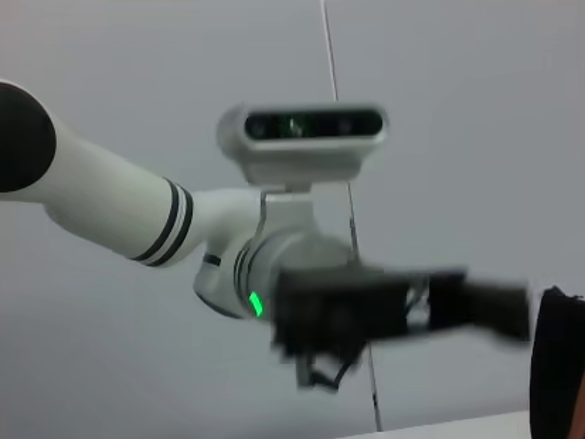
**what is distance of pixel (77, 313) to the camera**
83.5 centimeters

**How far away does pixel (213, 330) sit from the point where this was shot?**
84.1 centimeters

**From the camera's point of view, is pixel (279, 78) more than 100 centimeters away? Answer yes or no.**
no

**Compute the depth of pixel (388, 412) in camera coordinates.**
85.0 centimeters

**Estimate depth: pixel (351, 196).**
83.2 centimeters

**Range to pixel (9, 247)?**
82.9 centimeters

